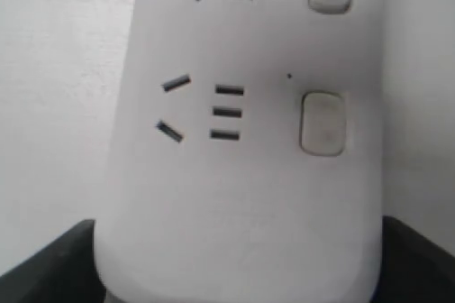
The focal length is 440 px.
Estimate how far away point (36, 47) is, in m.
0.156
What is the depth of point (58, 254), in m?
0.098
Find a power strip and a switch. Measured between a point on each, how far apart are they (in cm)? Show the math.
Power strip: pixel (241, 213), depth ≈ 10.4 cm
Switch: pixel (323, 132), depth ≈ 11.0 cm
Difference across the image ≈ 2.8 cm
Depth difference = 11.0 − 10.4 = 0.6 cm
Total distance = √(difference across the image² + depth difference²) = √(2.8² + 0.6²) = 2.9 cm
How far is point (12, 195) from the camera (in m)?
0.142
